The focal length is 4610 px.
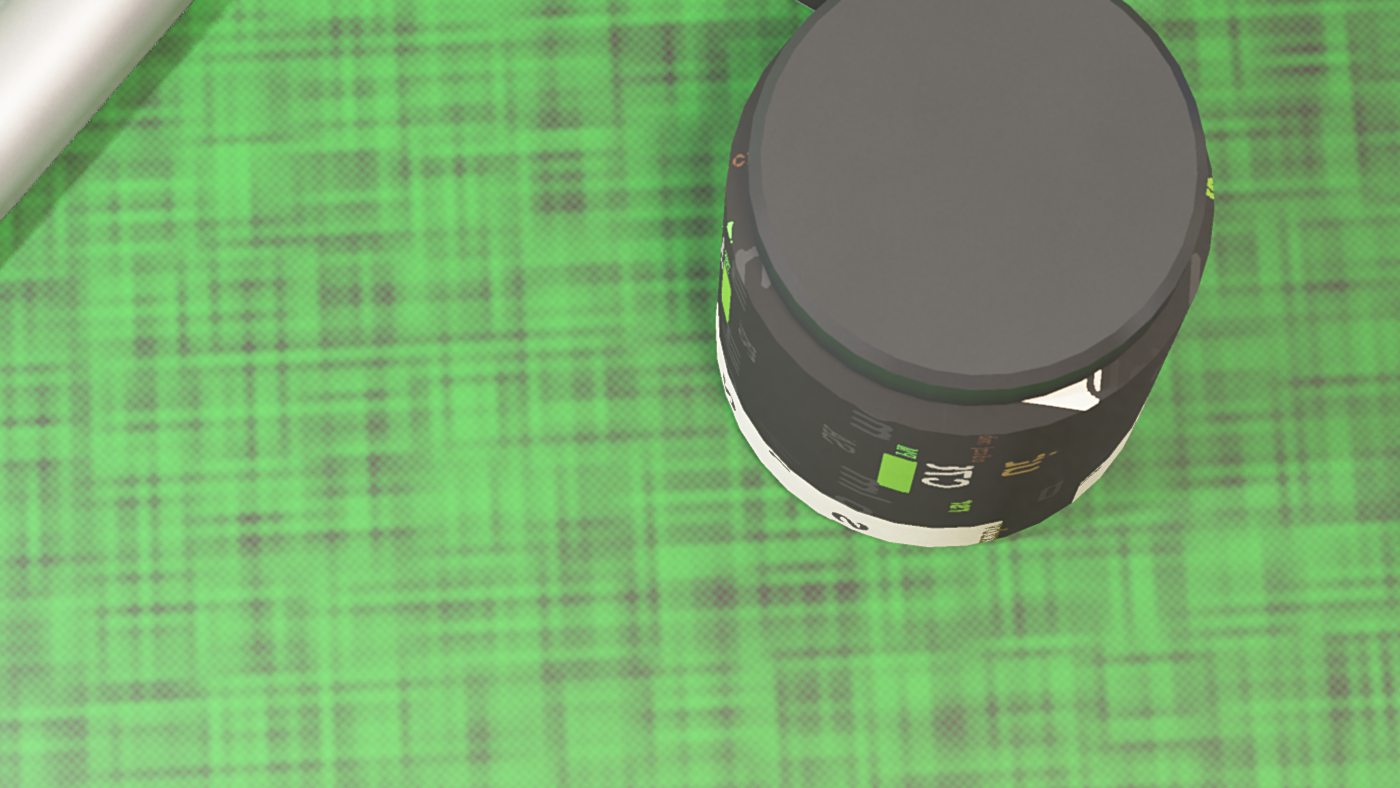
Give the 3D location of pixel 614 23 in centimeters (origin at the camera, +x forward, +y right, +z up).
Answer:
(87.0, -1.6, 7.0)

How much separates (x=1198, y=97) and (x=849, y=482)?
116mm

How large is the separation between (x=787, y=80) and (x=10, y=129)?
167 mm

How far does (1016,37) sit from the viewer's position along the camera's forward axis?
0.749m

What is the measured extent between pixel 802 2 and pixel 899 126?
0.125 m

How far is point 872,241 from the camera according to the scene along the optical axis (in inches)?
29.15

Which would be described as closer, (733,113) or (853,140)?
(853,140)

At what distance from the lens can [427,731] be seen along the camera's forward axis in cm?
83.7

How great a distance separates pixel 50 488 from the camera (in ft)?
2.779

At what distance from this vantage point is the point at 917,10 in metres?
0.750

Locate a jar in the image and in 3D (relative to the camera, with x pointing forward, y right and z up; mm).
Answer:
(957, 257), at (740, 41, 22)

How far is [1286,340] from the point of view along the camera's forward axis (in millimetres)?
857

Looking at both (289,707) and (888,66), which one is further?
(289,707)

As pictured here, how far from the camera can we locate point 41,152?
2.767 feet

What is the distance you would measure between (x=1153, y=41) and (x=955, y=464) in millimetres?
80

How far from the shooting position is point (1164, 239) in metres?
0.741

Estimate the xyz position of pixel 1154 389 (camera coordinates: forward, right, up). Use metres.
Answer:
(0.855, 0.084, 0.001)
